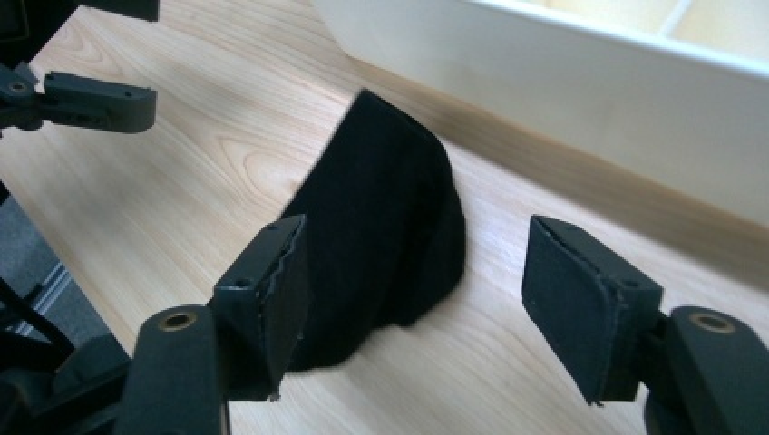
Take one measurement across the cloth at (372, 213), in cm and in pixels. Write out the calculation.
Real span ≈ 12.1 cm
Edge pixels: (367, 91), (378, 328)
Span in pixels = √((378 − 367)² + (328 − 91)²) = 237 px
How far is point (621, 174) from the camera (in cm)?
16.5
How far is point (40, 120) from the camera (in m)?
0.17
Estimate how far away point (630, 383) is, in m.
0.07
